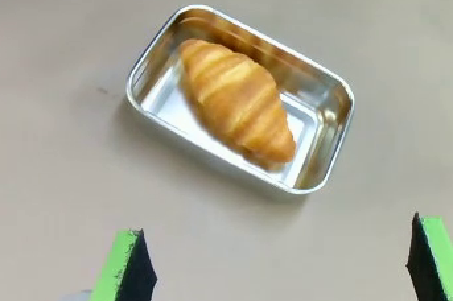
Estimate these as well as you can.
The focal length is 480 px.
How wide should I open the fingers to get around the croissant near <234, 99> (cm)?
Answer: My estimate is 7.7 centimetres.
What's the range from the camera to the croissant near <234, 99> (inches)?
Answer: Close to 16.3 inches.
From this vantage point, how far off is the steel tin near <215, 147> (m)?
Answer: Roughly 0.429 metres.
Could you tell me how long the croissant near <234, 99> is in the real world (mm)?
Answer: It's 124 millimetres long.
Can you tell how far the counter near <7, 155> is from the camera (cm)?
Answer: 36.9 centimetres from the camera.
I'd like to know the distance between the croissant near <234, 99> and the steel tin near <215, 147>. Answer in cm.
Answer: Around 4.8 centimetres.
